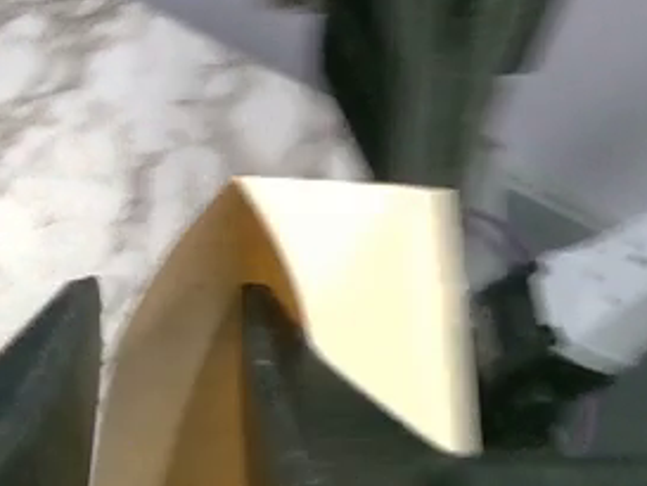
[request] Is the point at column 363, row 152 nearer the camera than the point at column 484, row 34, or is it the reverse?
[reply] point at column 484, row 34
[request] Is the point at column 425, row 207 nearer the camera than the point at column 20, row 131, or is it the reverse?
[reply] point at column 425, row 207
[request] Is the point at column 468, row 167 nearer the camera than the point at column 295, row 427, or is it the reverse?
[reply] point at column 295, row 427
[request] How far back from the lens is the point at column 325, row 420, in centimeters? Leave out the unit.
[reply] 9.1
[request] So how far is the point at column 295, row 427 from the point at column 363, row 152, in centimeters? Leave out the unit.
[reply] 15.4
